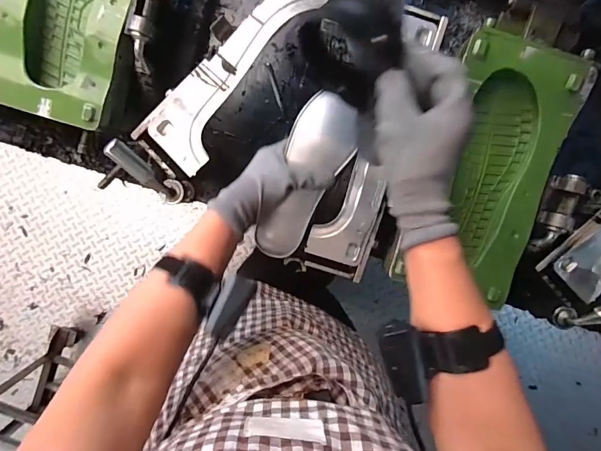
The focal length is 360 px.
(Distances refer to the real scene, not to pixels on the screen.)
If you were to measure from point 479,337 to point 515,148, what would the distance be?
1.071ft

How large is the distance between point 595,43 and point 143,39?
70.7 cm

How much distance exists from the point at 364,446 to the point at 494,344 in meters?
0.15

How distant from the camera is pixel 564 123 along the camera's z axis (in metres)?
0.47

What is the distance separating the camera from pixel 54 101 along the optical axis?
0.48 meters

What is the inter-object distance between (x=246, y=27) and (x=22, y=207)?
1309 millimetres

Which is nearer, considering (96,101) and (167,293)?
(167,293)

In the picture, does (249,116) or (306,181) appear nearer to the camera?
(306,181)

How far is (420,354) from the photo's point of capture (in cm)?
32.5

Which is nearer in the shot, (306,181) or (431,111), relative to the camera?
(431,111)

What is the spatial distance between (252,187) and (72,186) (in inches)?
46.33

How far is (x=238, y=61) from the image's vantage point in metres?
0.47

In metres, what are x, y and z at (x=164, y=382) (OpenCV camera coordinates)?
(-0.131, 0.150, 0.345)

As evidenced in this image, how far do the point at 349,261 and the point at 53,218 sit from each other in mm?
1299

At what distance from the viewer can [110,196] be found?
1312 millimetres

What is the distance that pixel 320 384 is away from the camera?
38.7 centimetres

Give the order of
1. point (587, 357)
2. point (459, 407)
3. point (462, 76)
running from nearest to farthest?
1. point (462, 76)
2. point (459, 407)
3. point (587, 357)

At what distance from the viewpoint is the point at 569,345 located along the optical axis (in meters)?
1.42

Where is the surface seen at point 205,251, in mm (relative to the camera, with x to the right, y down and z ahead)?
(-104, 28, 388)

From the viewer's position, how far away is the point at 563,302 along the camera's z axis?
53.5cm

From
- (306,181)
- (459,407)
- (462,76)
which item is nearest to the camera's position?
(462,76)

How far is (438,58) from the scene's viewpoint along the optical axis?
298mm

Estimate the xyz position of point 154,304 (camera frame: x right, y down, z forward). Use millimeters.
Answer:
(-142, 76, 347)
